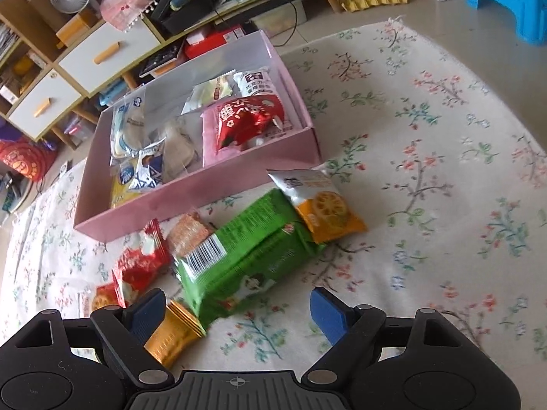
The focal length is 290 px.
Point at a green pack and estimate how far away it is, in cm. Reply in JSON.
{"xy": [267, 242], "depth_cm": 17.6}
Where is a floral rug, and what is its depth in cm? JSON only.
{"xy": [442, 173], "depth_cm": 17.8}
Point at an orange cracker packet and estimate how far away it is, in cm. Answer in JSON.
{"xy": [312, 193], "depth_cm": 19.1}
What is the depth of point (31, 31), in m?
0.673
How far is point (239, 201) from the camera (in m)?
0.249
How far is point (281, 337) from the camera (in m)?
0.185
